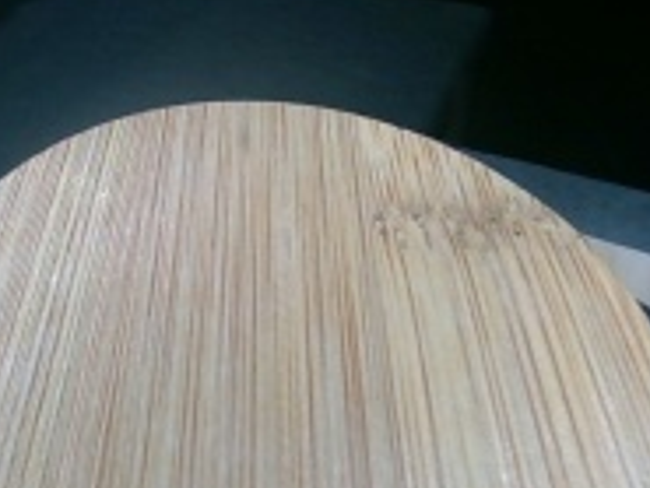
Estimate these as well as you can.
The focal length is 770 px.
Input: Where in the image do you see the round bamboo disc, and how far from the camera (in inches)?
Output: (289, 384), 3 in
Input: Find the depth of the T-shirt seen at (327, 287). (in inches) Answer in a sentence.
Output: The camera can't see the T-shirt from here.
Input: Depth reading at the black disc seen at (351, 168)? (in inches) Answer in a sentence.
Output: I'd need a view that shows the black disc, and this one doesn't.
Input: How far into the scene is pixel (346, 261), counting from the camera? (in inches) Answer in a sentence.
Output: It's roughly 3 in from the lens.
